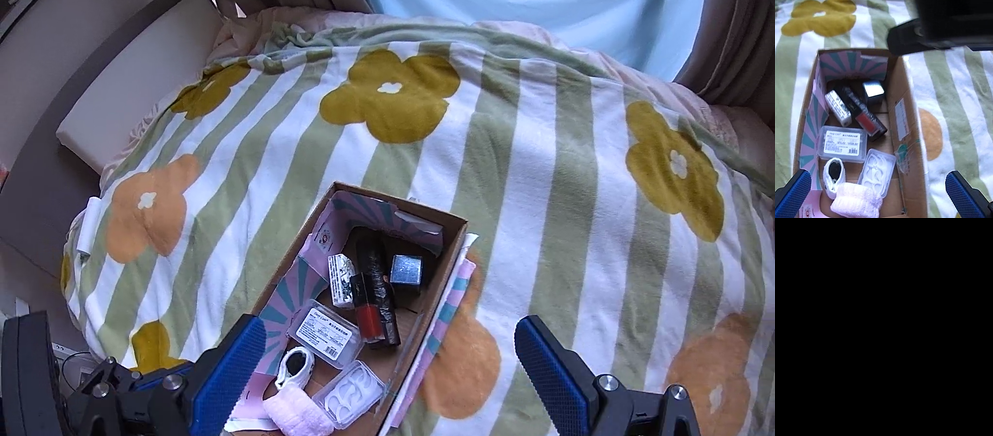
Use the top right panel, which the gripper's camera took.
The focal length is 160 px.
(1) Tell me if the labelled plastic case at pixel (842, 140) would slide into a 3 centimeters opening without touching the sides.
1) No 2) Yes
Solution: 1) No
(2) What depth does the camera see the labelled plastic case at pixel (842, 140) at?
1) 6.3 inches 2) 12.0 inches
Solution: 2) 12.0 inches
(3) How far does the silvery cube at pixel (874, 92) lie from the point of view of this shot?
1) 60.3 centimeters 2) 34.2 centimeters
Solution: 2) 34.2 centimeters
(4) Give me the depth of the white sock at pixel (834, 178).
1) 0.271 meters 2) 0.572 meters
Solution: 1) 0.271 meters
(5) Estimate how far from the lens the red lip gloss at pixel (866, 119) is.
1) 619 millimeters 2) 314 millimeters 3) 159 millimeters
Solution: 2) 314 millimeters
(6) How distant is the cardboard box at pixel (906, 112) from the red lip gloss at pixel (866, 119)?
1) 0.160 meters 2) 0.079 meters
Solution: 2) 0.079 meters
